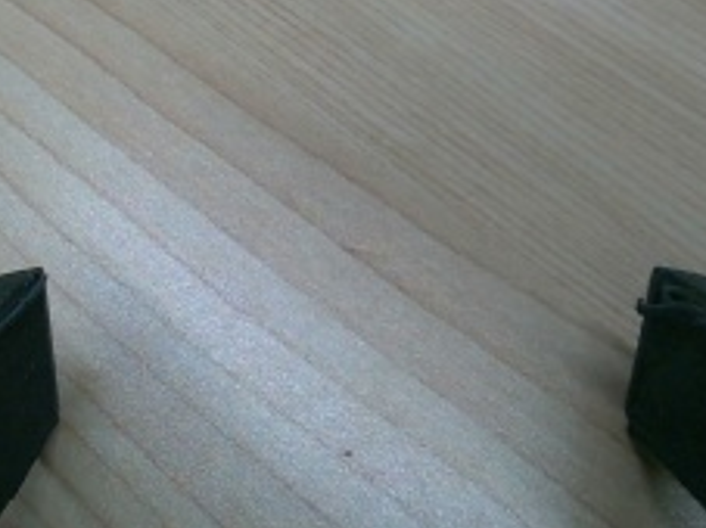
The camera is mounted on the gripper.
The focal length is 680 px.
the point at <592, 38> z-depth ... 5.5 inches
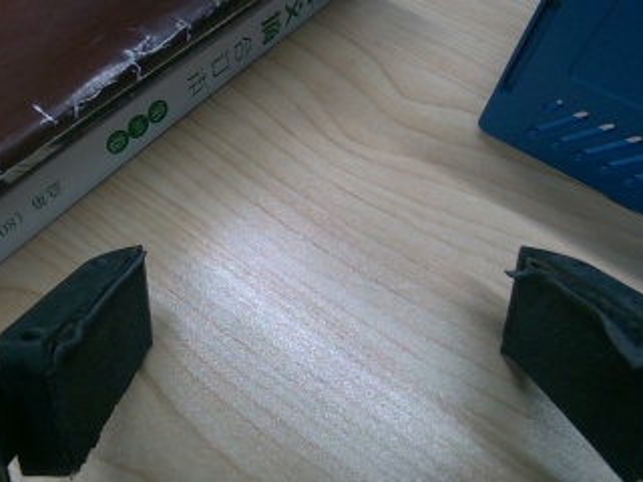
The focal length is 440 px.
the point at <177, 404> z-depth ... 3.7 inches
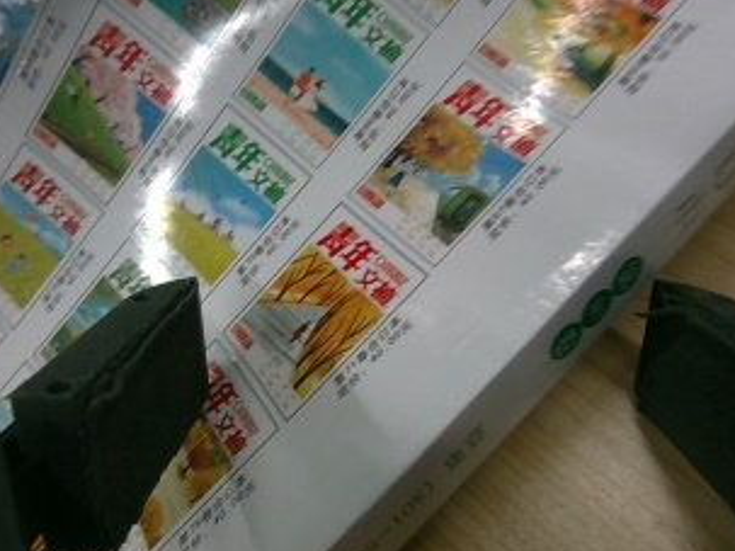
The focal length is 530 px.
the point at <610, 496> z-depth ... 4.0 inches
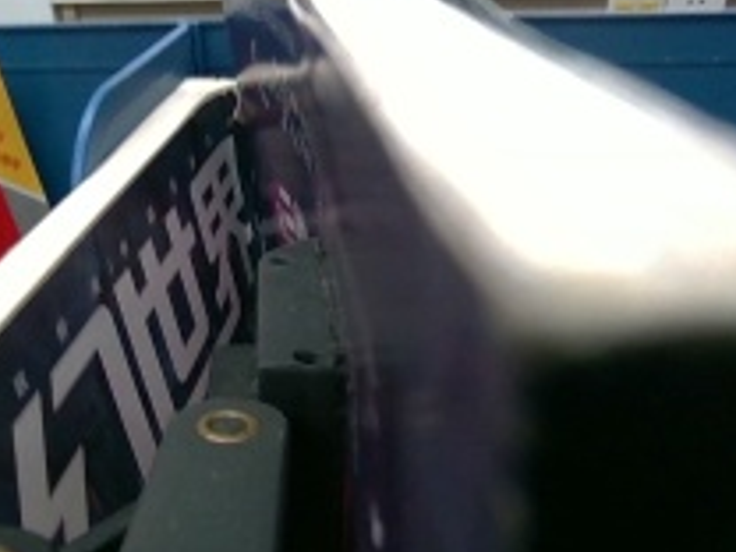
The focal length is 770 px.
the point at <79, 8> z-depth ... 50.9 inches
